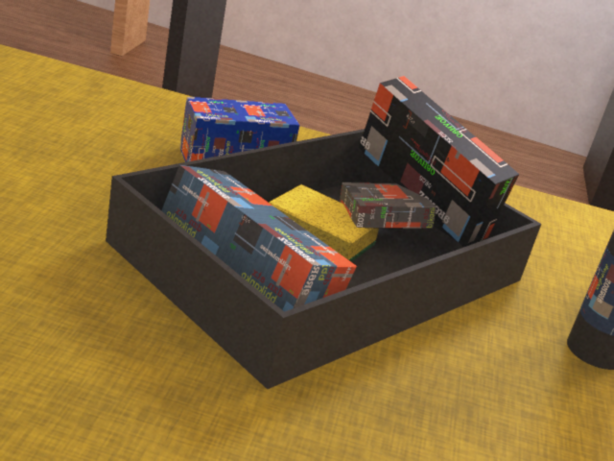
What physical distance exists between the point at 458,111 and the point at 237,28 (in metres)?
1.024

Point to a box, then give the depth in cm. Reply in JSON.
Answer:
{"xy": [255, 238], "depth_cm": 79.3}

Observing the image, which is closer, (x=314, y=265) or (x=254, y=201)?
(x=314, y=265)

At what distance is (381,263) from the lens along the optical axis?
37.48 inches

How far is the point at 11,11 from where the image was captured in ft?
12.112

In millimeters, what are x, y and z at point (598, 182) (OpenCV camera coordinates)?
(1022, -167, 3053)

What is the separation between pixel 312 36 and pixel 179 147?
8.846 feet

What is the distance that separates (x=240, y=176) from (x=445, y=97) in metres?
2.777

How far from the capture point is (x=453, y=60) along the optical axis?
11.646ft

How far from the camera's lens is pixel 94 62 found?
3.361 m

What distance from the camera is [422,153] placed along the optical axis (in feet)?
3.150

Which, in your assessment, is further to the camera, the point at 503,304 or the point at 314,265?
the point at 503,304

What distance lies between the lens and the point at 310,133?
1.240 metres

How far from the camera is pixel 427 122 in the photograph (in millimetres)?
943

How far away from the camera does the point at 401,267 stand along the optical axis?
953 millimetres

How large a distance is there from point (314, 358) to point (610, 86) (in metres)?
2.957

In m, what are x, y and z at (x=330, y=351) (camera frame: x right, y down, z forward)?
(0.021, 0.108, 0.777)

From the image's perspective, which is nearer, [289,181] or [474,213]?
[474,213]
